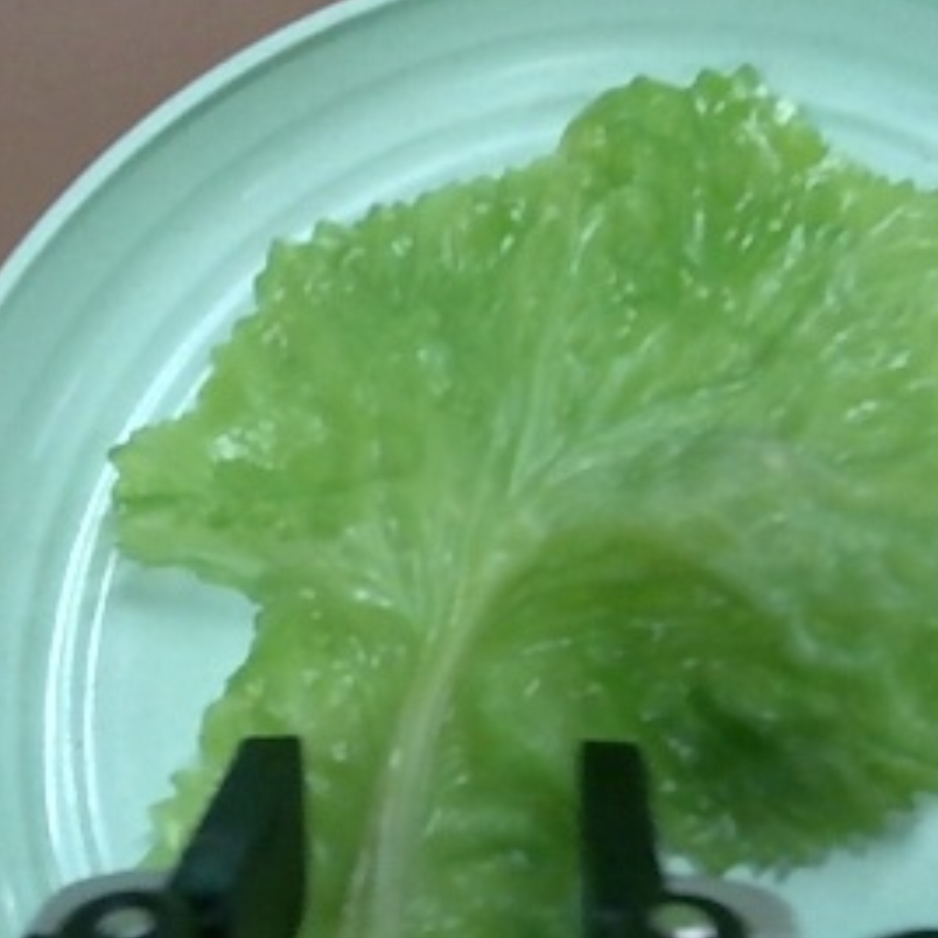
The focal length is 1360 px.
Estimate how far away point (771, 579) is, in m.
0.151
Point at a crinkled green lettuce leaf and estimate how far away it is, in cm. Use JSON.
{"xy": [694, 439], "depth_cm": 16.3}
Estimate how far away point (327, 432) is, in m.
0.176
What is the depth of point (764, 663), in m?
0.153
